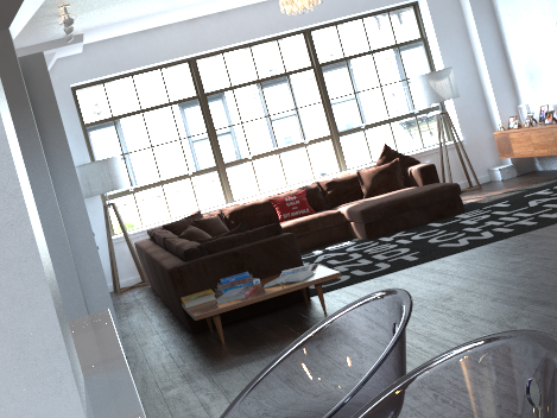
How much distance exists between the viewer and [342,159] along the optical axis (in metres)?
13.8

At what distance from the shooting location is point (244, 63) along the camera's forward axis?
13558 millimetres

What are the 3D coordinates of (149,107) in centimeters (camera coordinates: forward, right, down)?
(1331, -164, -129)

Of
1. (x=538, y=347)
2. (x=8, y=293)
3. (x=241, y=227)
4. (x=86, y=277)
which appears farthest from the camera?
(x=241, y=227)

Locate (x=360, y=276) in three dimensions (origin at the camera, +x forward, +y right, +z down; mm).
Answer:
(8908, 692, 564)

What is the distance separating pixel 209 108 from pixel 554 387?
40.1 ft

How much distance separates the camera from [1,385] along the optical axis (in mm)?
2276

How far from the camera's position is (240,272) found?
8347 mm

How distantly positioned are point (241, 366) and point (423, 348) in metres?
1.34

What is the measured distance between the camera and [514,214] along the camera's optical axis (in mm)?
10084

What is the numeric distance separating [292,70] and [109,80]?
7.74ft

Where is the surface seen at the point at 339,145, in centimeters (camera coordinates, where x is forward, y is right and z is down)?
(1375, 79, -83)

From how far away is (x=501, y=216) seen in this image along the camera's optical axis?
10164 millimetres

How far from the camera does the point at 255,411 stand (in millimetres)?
2194

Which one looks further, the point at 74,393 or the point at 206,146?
the point at 206,146

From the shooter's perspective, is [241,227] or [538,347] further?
[241,227]

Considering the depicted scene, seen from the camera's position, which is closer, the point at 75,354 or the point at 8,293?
the point at 8,293

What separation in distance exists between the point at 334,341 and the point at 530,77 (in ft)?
37.4

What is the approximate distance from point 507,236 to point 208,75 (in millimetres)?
5751

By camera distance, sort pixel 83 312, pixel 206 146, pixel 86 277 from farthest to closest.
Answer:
pixel 206 146, pixel 86 277, pixel 83 312

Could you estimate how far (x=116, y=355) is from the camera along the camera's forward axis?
3115 mm

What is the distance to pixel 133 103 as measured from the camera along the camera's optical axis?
13.3m

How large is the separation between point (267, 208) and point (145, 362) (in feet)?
15.6
